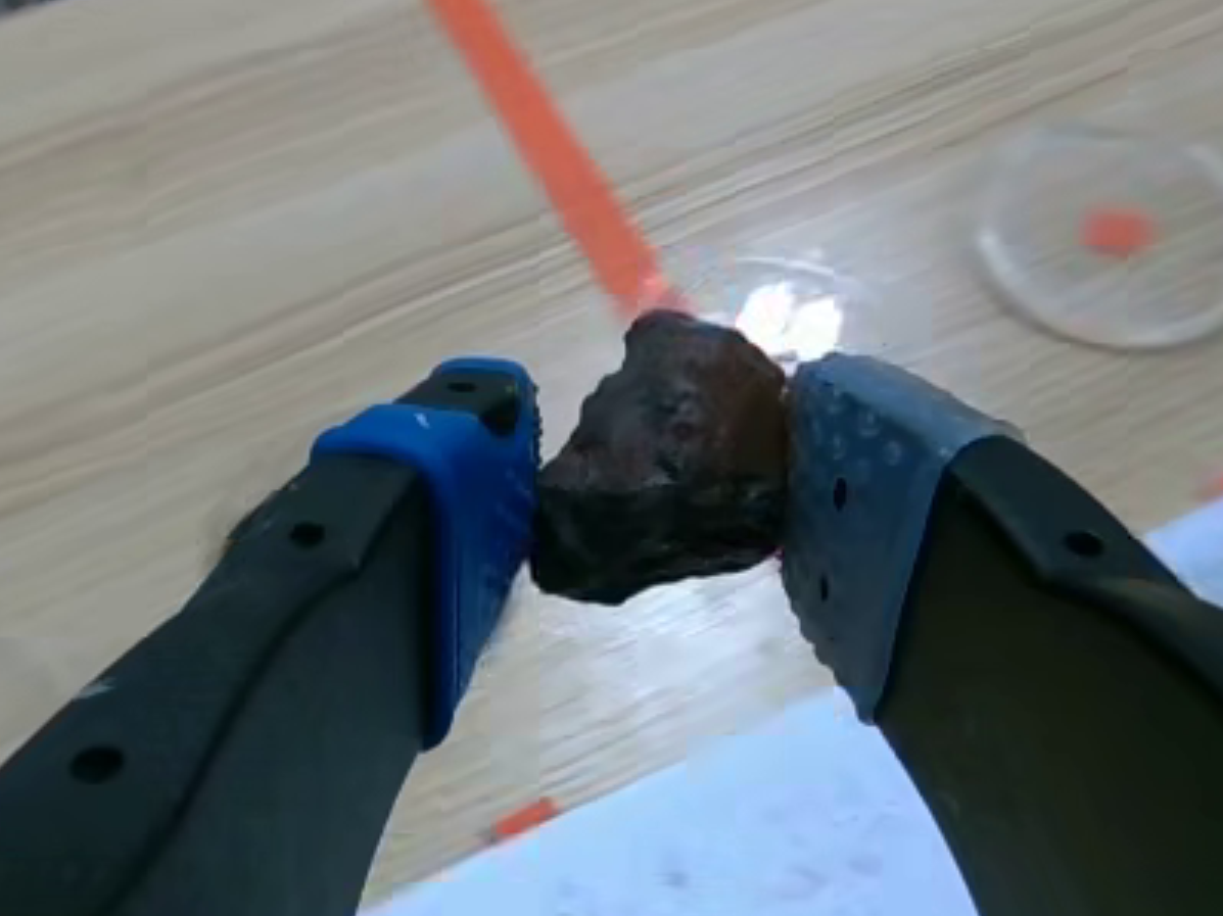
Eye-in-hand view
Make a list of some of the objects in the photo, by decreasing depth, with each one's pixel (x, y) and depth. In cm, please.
1. orange tape strip: [1114, 231], 39.0 cm
2. clear petri dish: [795, 310], 38.2 cm
3. blue plastic object: [479, 479], 12.2 cm

